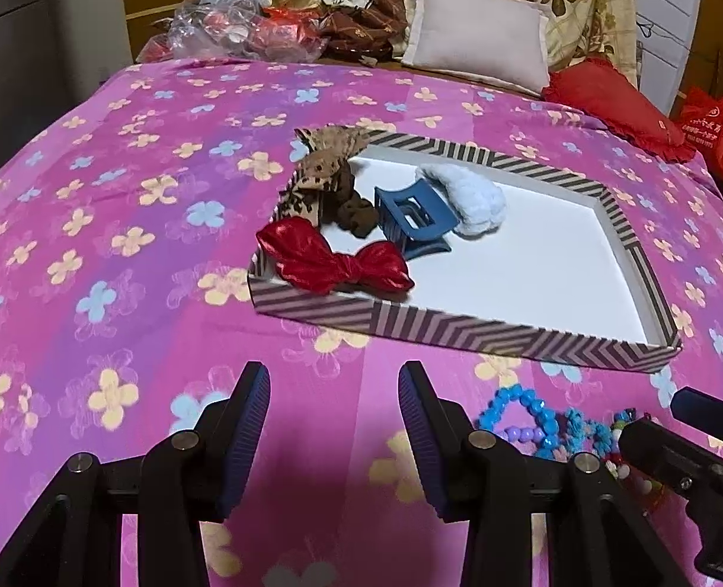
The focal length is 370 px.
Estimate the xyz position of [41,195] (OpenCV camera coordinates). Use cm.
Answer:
(-40.1, -12.0, 31.4)

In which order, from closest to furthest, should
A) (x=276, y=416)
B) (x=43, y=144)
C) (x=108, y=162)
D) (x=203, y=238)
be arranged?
(x=276, y=416), (x=203, y=238), (x=108, y=162), (x=43, y=144)

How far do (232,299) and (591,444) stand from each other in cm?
26.7

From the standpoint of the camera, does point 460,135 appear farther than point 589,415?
Yes

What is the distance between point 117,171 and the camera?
34.8cm

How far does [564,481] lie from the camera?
6.7 centimetres

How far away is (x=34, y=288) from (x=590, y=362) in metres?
0.459

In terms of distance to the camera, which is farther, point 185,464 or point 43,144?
point 43,144

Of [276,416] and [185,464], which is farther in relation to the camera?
[276,416]

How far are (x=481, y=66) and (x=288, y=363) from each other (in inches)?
35.04

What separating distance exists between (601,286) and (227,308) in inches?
12.58

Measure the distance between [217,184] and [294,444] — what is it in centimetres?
26.1

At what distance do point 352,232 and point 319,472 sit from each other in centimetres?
18.8

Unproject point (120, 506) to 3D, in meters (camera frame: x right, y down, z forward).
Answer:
(-0.055, 0.051, 0.061)

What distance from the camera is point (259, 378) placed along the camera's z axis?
111 mm

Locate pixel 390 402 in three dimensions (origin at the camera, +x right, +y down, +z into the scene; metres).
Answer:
(0.018, 0.064, 0.209)

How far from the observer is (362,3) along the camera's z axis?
2.387 ft

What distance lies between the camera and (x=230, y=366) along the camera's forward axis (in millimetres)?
213

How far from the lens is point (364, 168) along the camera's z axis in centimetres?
36.4

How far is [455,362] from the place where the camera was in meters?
0.229

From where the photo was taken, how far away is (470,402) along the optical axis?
21.1 cm

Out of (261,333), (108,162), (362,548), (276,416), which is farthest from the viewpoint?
(108,162)

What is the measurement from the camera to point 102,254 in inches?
10.29
